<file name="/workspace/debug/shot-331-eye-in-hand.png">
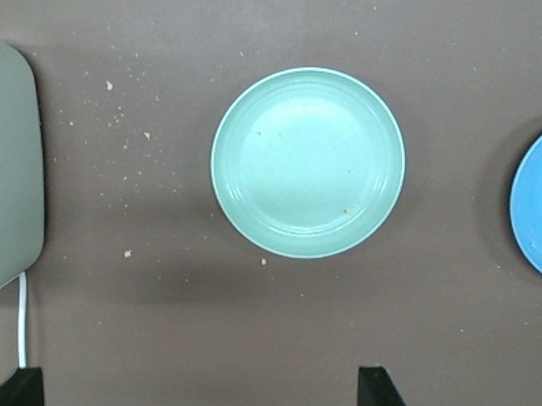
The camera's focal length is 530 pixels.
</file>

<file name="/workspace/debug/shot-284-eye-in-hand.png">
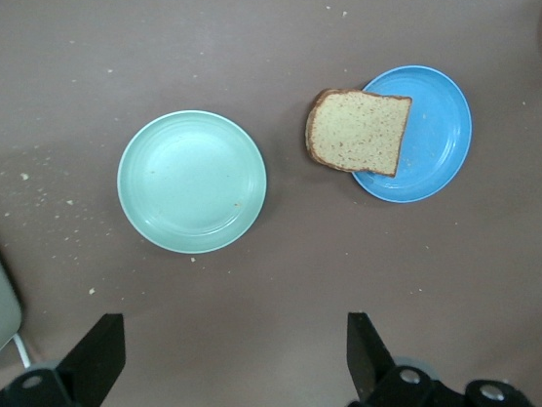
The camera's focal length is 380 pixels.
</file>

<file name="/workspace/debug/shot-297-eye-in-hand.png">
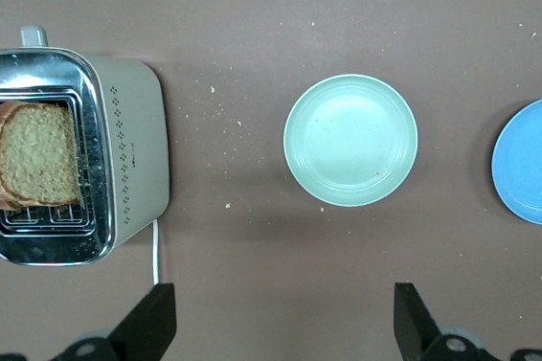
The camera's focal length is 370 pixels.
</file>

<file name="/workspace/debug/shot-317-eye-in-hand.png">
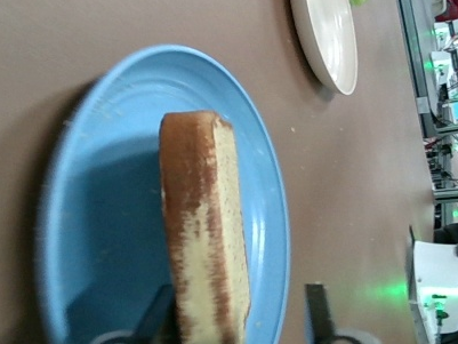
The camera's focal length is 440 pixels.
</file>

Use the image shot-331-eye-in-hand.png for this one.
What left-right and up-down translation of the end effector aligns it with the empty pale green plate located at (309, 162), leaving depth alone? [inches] Right 3.4 inches and up 1.7 inches
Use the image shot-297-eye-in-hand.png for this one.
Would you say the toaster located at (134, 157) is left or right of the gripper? Left
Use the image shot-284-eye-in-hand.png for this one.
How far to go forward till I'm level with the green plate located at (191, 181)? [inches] 14.5 inches
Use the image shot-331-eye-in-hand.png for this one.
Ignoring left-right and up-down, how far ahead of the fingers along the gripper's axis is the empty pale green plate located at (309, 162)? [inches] 15.9 inches
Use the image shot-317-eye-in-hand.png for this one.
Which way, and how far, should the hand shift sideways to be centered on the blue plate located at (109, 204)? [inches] Left 2.5 inches
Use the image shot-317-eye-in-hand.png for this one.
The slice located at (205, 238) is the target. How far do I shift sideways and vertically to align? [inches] Left 0.4 inches and up 1.3 inches
